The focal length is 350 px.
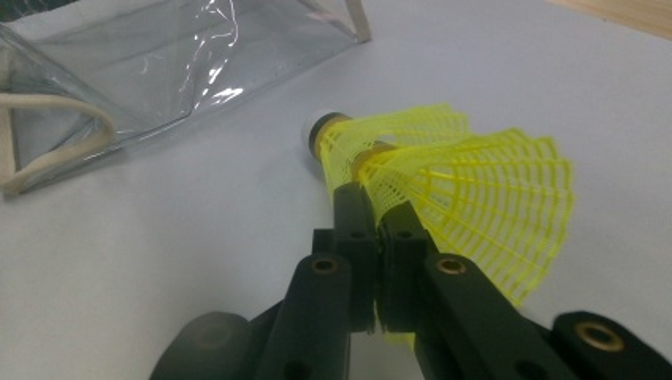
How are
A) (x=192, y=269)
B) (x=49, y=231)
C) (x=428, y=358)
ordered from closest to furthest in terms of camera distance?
(x=428, y=358) → (x=192, y=269) → (x=49, y=231)

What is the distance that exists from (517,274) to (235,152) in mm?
150

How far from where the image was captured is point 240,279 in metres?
0.15

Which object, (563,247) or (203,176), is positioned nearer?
(563,247)

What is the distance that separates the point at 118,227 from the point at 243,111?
96 mm

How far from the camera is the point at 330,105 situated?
21.0cm

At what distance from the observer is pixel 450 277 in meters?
0.07

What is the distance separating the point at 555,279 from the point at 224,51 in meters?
0.26

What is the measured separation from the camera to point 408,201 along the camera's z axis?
0.09m

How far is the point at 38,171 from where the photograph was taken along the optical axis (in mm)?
190

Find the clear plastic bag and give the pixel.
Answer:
(181, 72)

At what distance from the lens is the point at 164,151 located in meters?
0.20

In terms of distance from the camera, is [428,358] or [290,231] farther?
[290,231]

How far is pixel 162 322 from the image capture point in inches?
5.50

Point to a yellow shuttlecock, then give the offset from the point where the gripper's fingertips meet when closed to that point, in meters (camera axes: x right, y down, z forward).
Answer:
(476, 186), offset (0.042, -0.008, 0.012)

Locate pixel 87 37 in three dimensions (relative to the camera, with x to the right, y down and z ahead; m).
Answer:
(-0.225, -0.138, 0.310)

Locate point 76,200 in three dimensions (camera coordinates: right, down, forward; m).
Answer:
(-0.141, 0.006, 0.186)

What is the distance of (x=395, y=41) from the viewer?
242mm

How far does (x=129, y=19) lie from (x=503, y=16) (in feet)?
1.07
